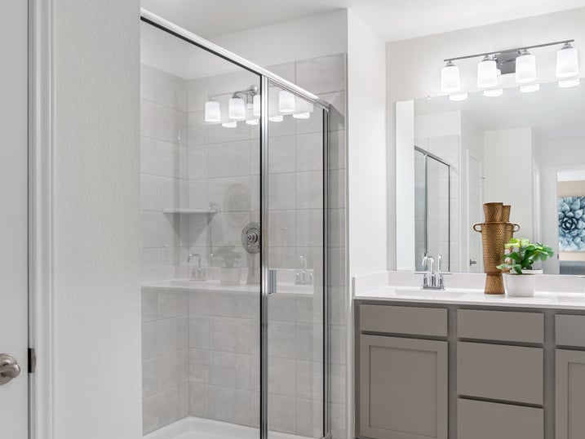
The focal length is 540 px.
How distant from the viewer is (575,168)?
2.87 m

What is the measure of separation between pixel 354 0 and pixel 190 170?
1.37 m

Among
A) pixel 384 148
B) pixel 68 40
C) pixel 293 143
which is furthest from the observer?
pixel 384 148

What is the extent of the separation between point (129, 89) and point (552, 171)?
7.73 ft

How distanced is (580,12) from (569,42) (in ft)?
0.57

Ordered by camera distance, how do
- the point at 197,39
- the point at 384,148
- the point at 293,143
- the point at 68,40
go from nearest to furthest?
the point at 68,40 < the point at 197,39 < the point at 293,143 < the point at 384,148

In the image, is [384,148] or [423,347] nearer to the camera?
[423,347]

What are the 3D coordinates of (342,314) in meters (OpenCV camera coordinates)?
(0.28, 0.52, 2.90)

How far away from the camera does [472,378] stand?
257 centimetres

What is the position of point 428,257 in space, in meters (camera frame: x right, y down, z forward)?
(0.85, 0.24, 3.25)

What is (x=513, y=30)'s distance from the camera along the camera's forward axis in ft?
9.89

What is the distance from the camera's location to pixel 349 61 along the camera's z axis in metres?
2.97

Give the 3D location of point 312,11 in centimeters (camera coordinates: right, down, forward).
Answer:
(12, -115, 303)

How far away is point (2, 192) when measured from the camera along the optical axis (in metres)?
1.28

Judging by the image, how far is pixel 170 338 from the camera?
2.20m

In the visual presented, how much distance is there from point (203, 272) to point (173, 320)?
22 centimetres

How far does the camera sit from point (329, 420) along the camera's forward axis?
2912 mm

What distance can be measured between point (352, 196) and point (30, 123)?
1.87m

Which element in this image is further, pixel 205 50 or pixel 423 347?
pixel 423 347

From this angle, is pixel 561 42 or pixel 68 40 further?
pixel 561 42

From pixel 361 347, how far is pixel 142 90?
172cm

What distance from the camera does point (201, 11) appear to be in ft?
10.1

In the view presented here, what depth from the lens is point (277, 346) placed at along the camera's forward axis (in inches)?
101
